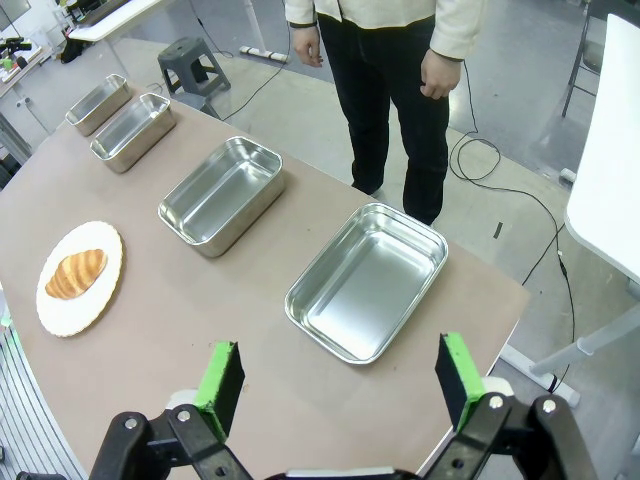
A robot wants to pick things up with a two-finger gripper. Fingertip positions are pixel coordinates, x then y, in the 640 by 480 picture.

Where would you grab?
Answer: [[315, 249], [350, 271]]

